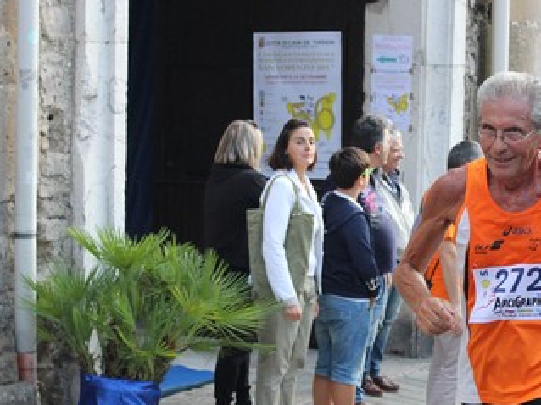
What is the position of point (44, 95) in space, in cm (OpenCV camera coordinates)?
(-117, -56, 894)

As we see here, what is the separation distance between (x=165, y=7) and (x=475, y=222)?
8.65 meters

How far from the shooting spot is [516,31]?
1322cm

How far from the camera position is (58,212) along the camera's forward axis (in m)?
9.08

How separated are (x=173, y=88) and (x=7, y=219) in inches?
200

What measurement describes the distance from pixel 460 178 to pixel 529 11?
804 cm

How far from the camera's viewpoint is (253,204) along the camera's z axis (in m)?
9.10

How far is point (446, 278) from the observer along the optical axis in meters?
8.80

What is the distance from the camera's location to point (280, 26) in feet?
42.5

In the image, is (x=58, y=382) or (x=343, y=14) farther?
(x=343, y=14)

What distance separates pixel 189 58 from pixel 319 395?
506 cm

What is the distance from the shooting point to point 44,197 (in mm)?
8999

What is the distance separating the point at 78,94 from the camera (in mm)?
9101

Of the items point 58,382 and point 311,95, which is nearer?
point 58,382

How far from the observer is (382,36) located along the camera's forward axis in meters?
12.5

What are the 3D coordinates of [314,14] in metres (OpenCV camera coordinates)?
(0.33, -1.42, 12.87)

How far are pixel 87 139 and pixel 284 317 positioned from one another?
155 cm

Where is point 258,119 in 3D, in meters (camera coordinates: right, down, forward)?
(-0.09, -0.63, 12.86)

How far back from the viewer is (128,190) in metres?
13.7

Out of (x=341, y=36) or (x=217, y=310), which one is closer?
(x=217, y=310)

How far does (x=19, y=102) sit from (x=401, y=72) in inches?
174
